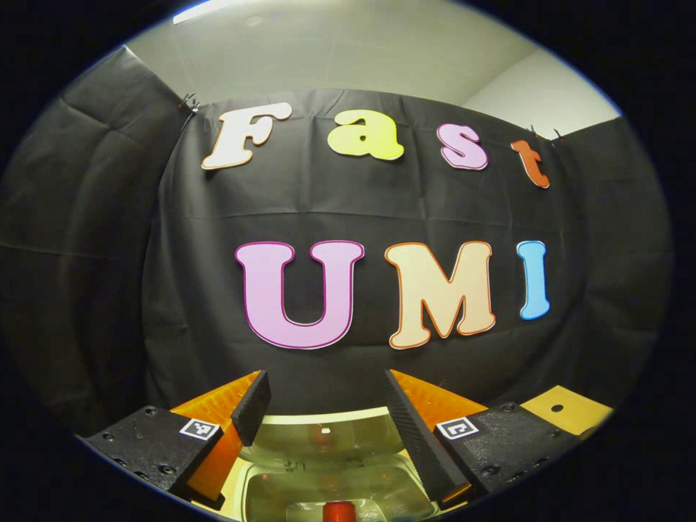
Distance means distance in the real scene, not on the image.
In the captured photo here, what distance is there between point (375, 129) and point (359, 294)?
0.547 m

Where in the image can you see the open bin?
(270, 489)

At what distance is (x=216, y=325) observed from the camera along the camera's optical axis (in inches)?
19.30

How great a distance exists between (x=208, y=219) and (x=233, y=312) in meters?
0.282

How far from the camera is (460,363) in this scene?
53.9 centimetres

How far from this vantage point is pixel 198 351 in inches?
19.13

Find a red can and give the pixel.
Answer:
(339, 510)

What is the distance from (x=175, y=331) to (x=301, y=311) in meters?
0.379

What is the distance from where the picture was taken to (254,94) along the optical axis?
0.574 metres

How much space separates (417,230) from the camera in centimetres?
56.5

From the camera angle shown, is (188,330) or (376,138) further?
(376,138)

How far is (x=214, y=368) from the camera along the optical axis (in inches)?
19.04

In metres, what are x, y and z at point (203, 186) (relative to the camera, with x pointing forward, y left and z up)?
(0.514, 0.397, 0.238)

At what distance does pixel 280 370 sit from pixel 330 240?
1.267 feet

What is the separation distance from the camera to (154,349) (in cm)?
44.1

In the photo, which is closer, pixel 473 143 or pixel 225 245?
pixel 225 245

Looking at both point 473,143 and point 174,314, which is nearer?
point 174,314

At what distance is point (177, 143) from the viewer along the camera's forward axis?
50.8 centimetres

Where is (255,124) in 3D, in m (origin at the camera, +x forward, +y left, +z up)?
(0.551, 0.275, 0.486)

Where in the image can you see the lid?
(321, 433)
